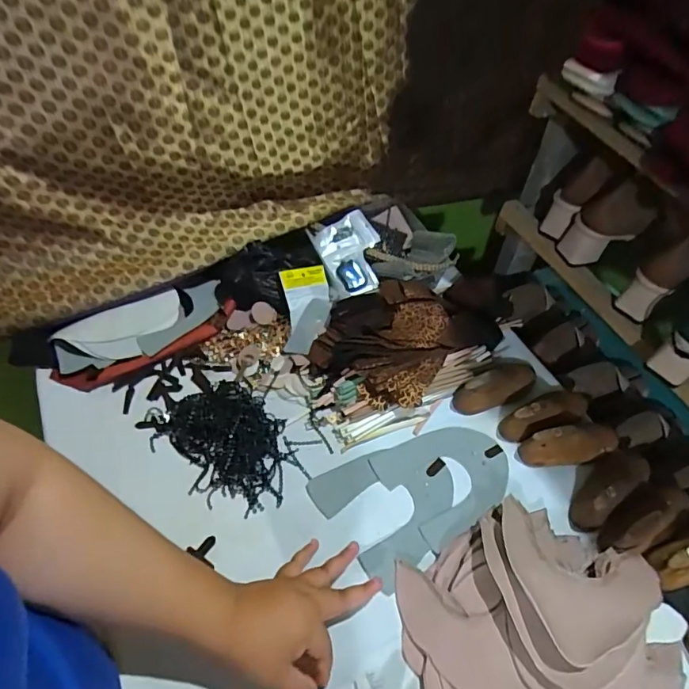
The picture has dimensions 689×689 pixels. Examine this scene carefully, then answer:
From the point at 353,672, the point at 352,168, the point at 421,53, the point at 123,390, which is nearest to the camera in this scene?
the point at 353,672

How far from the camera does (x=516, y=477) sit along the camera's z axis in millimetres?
627

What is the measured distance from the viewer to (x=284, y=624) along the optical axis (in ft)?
1.45

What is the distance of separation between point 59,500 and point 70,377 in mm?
371

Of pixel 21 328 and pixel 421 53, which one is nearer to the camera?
pixel 21 328

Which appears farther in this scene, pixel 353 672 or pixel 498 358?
pixel 498 358

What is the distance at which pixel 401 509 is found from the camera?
59.7 centimetres

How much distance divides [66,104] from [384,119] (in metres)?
0.47

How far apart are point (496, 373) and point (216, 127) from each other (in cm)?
53.6

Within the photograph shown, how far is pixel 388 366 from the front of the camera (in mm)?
653

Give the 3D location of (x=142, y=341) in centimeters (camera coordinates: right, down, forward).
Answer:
(-29.9, -0.4, 71.2)

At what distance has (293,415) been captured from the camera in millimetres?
668

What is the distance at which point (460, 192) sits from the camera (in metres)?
1.01

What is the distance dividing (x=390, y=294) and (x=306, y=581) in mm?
406

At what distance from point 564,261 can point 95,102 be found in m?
0.69

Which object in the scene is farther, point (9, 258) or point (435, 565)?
point (9, 258)

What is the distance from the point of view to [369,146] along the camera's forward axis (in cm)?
84.0

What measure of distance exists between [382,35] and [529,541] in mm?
707

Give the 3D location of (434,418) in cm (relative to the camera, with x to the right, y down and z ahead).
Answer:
(12.6, 10.4, 67.6)

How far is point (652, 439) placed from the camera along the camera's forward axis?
0.73 m

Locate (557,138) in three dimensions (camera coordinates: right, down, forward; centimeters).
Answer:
(33.9, -32.9, 76.8)

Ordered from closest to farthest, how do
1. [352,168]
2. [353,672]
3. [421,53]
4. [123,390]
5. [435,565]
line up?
[353,672], [435,565], [123,390], [421,53], [352,168]

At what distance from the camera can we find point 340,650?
1.641 feet
